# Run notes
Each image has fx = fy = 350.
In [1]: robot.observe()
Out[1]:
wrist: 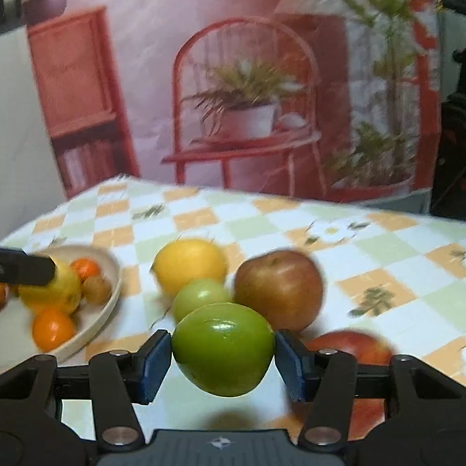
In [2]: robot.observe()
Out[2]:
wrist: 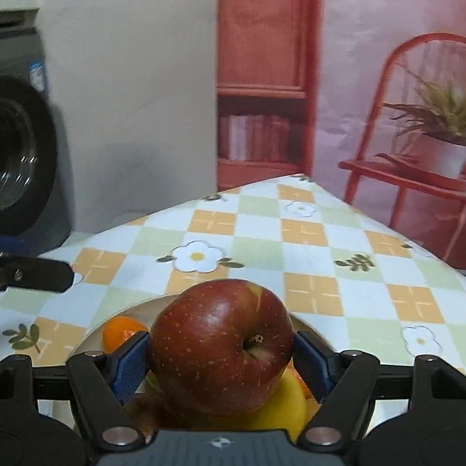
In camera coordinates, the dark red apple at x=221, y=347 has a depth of 11.2 centimeters.
